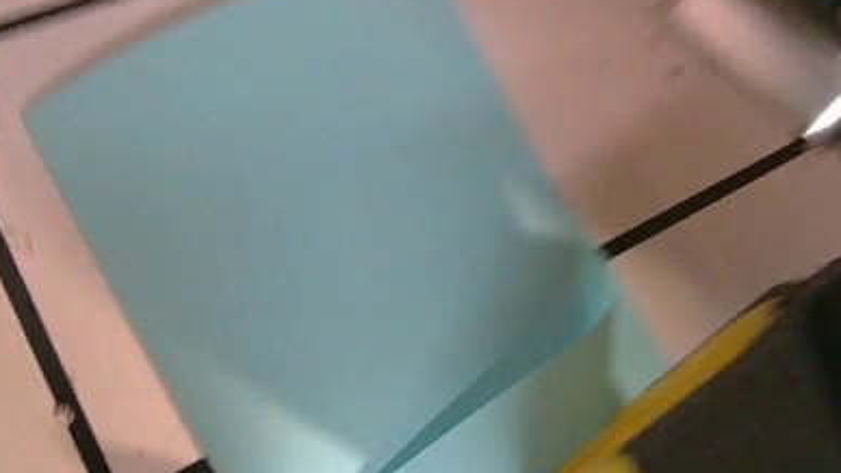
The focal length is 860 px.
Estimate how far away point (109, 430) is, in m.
0.162
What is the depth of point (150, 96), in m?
0.183
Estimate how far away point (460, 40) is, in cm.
20.6
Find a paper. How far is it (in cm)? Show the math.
Position in the image: (378, 313)
Edges: (208, 452), (584, 236)
Size in pixels = √((584 − 208)² + (452 − 236)²) = 434 px
Physical size ≈ 9.6 cm
Depth = focal length × physical size / size in pixels = 860 × 9.6 / 434 = 19.0 cm
